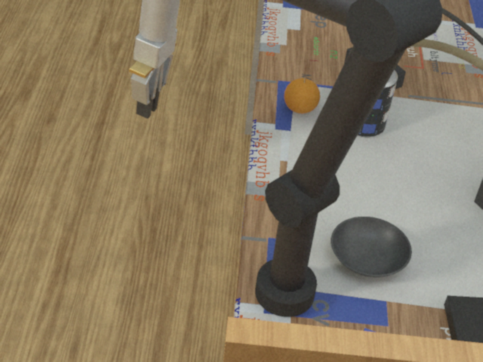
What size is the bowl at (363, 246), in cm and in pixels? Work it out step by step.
Physical span ≈ 11.3 cm
Edges: (331, 246), (410, 246)
Apparent span = 410 - 331 = 79 px
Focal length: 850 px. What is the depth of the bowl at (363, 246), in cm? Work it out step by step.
Distance from the camera = focal length × physical span / apparent span = 850 × 11.3 / 79 = 121.6 cm
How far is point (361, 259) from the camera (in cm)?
120.4
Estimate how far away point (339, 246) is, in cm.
121.0
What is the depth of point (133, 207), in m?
2.322
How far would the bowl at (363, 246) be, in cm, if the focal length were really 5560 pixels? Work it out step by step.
Distance from the camera = focal length × physical span / apparent span = 5560 × 11.3 / 79 = 795.3 cm
